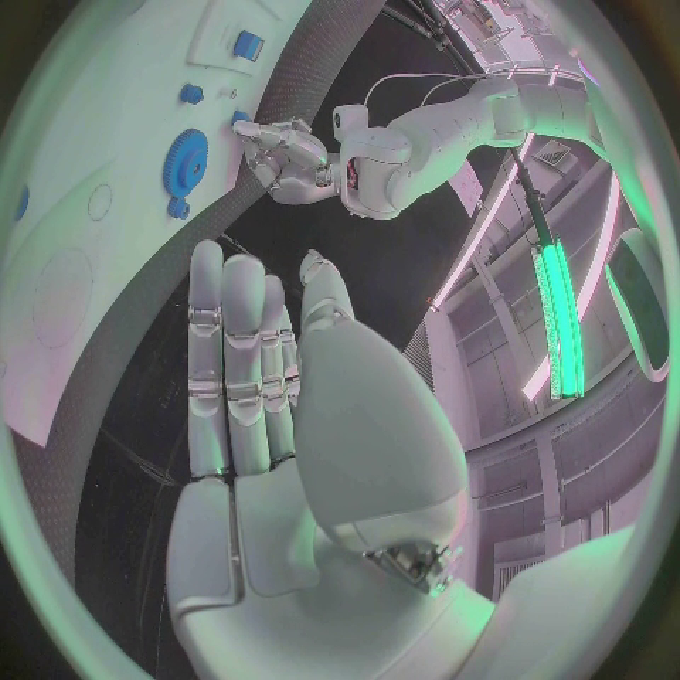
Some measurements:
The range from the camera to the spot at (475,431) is 2083 mm.
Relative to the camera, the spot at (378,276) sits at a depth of 1078 mm.
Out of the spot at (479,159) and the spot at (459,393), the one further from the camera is the spot at (459,393).
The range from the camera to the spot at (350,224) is 945 mm.
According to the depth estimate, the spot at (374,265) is 1049 mm from the camera.
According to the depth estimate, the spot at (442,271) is 1087 mm from the camera.
